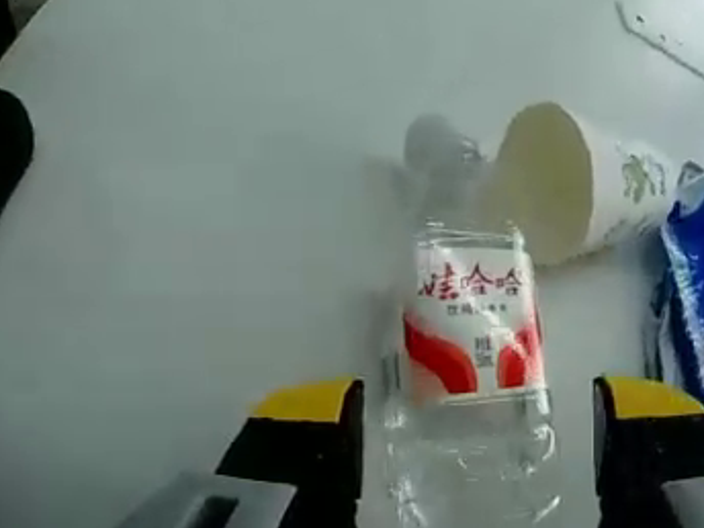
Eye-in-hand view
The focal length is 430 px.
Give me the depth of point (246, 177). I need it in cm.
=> 18.7 cm
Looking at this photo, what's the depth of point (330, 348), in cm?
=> 17.1 cm
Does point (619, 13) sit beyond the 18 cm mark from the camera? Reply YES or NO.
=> YES
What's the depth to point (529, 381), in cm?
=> 12.2 cm
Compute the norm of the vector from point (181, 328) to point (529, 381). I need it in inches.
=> 5.0 in
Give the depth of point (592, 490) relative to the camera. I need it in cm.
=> 16.5 cm
